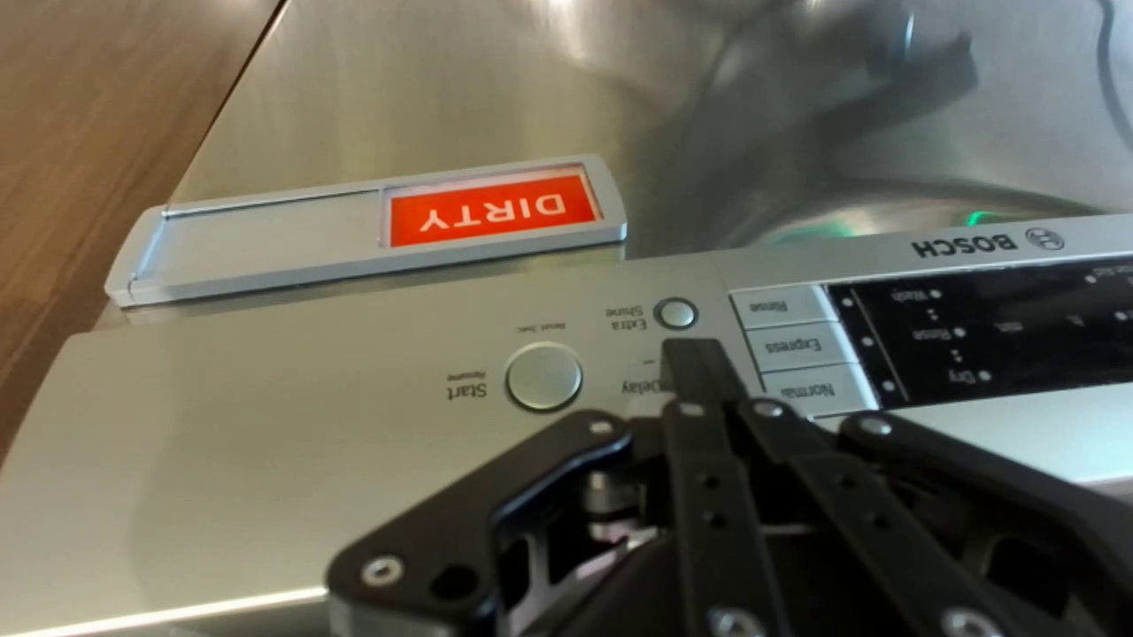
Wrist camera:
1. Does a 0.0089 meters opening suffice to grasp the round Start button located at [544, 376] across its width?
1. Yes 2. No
2
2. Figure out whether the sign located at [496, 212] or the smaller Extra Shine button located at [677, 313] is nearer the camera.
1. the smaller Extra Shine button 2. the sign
1
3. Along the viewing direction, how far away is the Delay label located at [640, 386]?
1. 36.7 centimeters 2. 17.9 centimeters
2
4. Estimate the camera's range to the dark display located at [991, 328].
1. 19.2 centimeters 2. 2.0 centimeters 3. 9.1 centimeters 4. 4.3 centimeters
1
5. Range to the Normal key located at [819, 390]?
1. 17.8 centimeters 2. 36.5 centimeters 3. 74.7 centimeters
1
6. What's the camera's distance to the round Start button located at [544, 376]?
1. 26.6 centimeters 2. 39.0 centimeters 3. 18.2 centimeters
3
